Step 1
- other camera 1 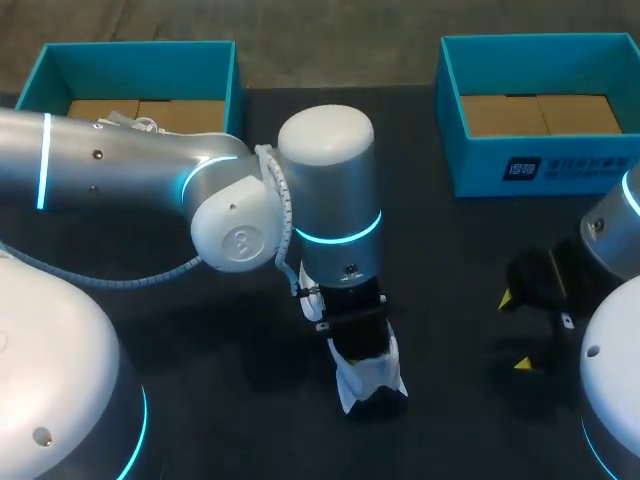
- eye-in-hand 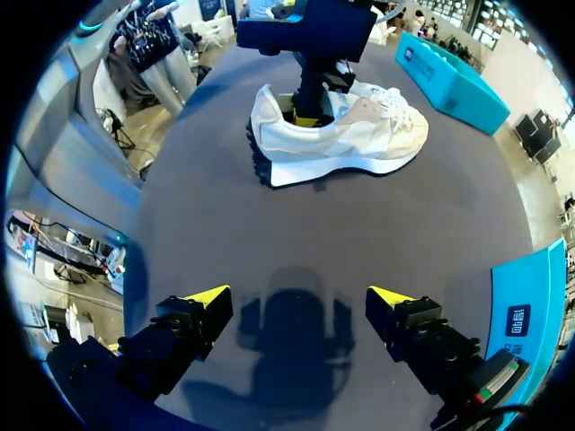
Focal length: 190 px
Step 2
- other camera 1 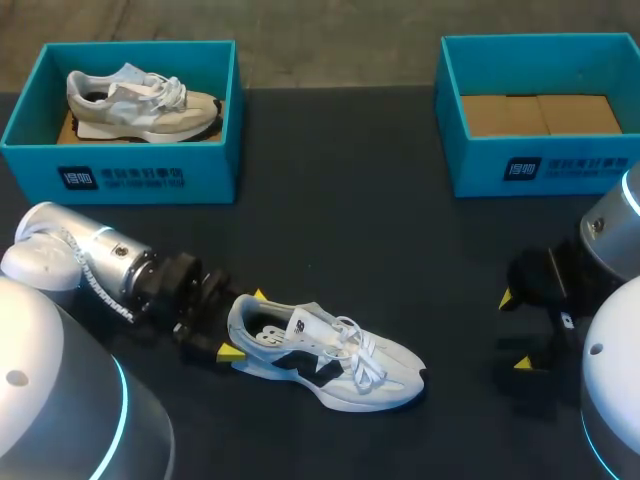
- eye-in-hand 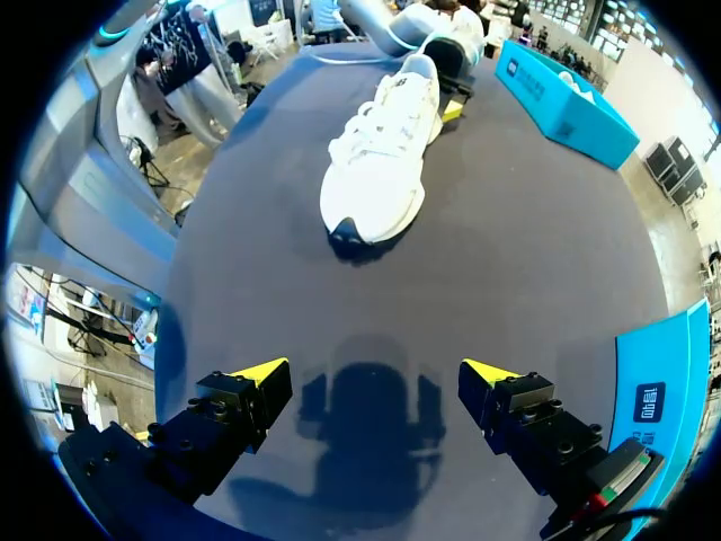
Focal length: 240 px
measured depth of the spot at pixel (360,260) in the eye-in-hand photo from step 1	21.8 cm
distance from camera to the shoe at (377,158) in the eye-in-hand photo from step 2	20.8 cm
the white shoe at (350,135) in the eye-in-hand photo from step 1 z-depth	18.3 cm
